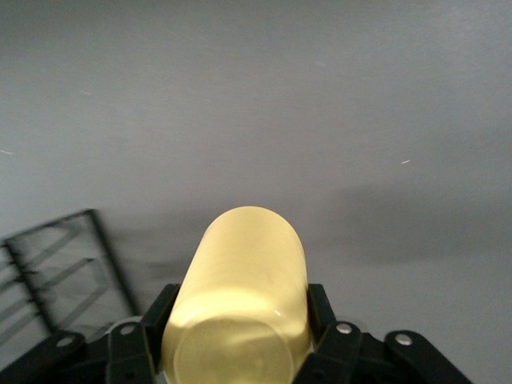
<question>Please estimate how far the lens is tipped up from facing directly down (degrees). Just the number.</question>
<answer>16</answer>
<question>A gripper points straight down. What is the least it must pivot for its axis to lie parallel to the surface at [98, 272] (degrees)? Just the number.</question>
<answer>89</answer>
